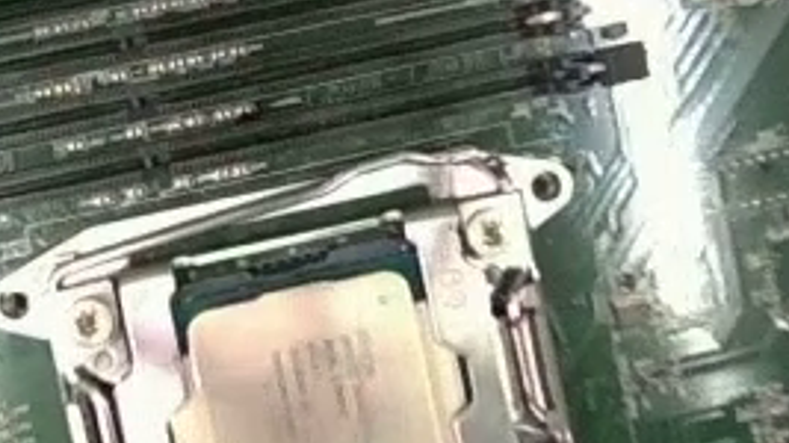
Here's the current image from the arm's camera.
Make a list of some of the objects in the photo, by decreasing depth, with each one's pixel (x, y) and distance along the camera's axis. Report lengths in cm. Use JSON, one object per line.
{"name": "silver screw", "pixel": [486, 234], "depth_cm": 20.1}
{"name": "silver screw", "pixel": [93, 320], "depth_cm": 19.5}

